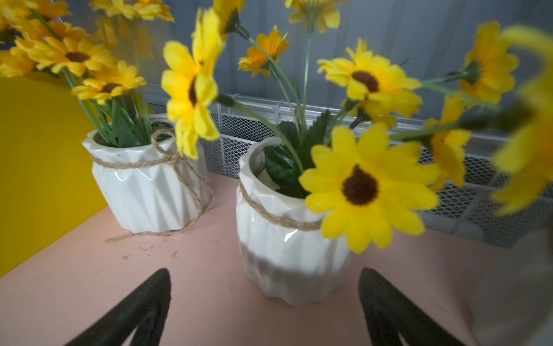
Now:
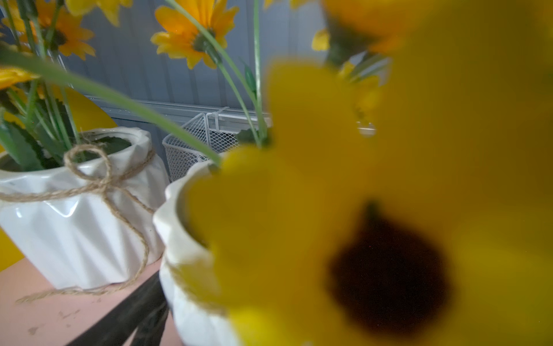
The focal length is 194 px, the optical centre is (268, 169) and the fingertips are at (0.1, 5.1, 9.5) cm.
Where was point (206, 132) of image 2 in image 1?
[219, 116]
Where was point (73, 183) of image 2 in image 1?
[155, 156]
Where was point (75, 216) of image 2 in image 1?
[155, 180]
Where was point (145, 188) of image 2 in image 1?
[196, 161]
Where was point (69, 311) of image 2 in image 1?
[146, 247]
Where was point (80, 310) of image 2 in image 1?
[154, 246]
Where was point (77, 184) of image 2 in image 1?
[158, 156]
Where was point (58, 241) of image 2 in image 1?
[142, 197]
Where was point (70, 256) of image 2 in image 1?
[149, 208]
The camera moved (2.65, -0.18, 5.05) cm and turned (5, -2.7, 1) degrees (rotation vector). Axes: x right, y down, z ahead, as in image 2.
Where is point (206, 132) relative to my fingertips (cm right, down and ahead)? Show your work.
Same point in image 1: (219, 116)
Lens distortion: small
Corrected for the turn = (219, 116) rotated by (-5, 2.7, -1) degrees = (229, 135)
Shift in x = 229 - 206 = 23 px
Pixels from centre = 229 - 268 = -39 px
Depth = (focal length × move right - pixels from centre × move ahead) / shift = (194 × 2.65 - (-39) × 5.05) / 23 = (514.1 - (-196.95)) / 23 = 711.05 / 23 = 30.9 cm
Right of the camera ≈ -9.7 cm
Down from the camera ≈ -5.4 cm
Offset = (right, down, depth) - fingertips = (-9.7, -5.4, 30.9) - (0.1, 5.1, 9.5) = (-9.8, -10.5, 21.4) cm
Is that point where the fingertips would close? no
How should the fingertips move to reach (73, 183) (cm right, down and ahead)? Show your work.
Same point in image 1: (155, 156)
Lens distortion: small
Corrected for the turn = (155, 156) rotated by (-5, 2.7, -1) degrees = (167, 175)
Shift in x = 167 - 73 = 94 px
Pixels from centre = 167 - 268 = -101 px
Depth = (focal length × move right - pixels from centre × move ahead) / shift = (194 × 2.65 - (-101) × 5.05) / 94 = (514.1 - (-510.05)) / 94 = 1024.15 / 94 = 10.9 cm
Right of the camera = (x - centre x) × depth / focal length = (73 - 268) × 10.9 / 194 = -11.0 cm
Down from the camera = (y - centre y) × depth / focal length = (183 - 169) × 10.9 / 194 = 0.8 cm
Offset = (right, down, depth) - fingertips = (-11.0, 0.8, 10.9) - (0.1, 5.1, 9.5) = (-11.1, -4.3, 1.4) cm
Is that point where the fingertips would close? no
